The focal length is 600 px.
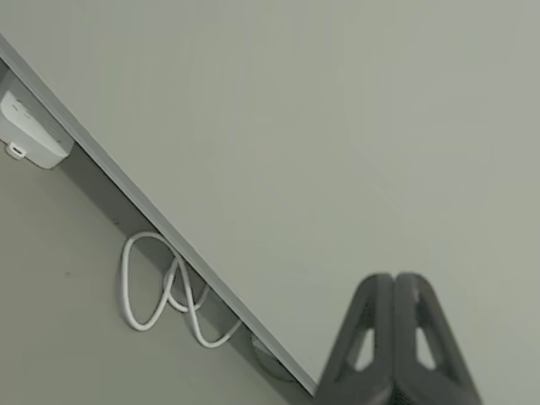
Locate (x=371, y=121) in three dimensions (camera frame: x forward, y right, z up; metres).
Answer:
(0.661, 0.113, 0.091)

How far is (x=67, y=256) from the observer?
2.486 feet

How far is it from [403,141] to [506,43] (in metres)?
0.15

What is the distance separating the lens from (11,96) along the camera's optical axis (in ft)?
2.51

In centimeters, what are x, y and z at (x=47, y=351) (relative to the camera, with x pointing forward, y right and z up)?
(67.7, -22.9, -15.8)

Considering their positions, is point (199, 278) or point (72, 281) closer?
point (72, 281)

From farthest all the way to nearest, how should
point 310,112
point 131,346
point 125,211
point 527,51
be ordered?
point 125,211
point 131,346
point 310,112
point 527,51

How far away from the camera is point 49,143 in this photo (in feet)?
2.56

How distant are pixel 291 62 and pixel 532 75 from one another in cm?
25.5

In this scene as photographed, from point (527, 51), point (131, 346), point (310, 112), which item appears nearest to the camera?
point (527, 51)

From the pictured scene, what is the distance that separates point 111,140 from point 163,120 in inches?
2.85

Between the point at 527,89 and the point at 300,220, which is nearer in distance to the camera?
the point at 527,89

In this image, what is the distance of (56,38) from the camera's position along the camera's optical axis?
2.338ft

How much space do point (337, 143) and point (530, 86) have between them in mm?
222

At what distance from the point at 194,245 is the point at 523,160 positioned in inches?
16.80

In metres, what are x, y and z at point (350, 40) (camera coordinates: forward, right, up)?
(0.626, 0.084, 0.169)

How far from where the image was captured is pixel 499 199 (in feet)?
2.17

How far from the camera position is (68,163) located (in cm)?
83.1

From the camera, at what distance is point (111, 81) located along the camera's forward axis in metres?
0.72

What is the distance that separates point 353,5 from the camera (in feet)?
2.00

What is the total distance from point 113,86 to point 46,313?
0.26 meters

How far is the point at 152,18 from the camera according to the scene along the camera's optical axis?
674mm

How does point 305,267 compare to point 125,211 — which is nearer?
point 305,267
